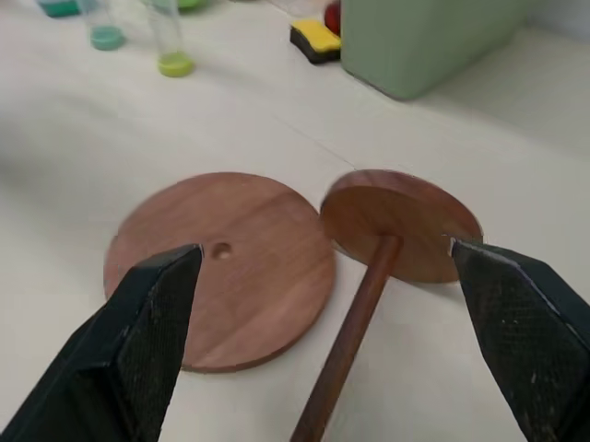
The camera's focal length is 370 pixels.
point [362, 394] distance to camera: 18.9 centimetres.
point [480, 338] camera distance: 8.7 centimetres.
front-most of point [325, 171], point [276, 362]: Point [276, 362].
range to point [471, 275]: 9.2 centimetres.
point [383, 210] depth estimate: 18.2 centimetres.
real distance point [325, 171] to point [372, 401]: 17.1 centimetres.
